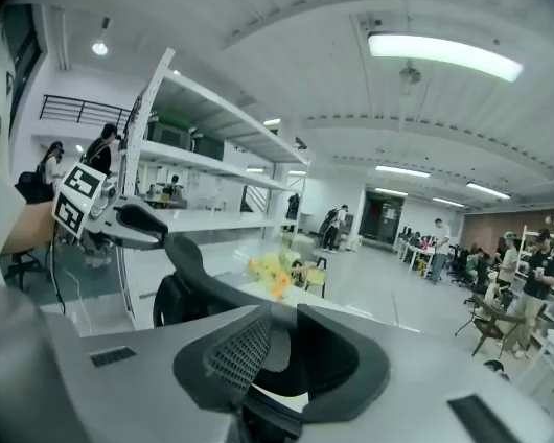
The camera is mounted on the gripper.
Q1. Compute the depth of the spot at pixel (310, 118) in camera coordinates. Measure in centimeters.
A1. 272.3cm

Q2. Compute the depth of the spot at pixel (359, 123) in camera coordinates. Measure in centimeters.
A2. 226.1cm

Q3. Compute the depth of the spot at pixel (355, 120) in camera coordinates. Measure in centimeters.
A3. 228.1cm

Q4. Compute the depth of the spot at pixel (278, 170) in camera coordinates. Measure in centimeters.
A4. 251.6cm

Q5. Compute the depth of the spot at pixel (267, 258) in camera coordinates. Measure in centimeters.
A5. 57.5cm

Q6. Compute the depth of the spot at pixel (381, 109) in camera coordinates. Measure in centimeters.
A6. 183.4cm

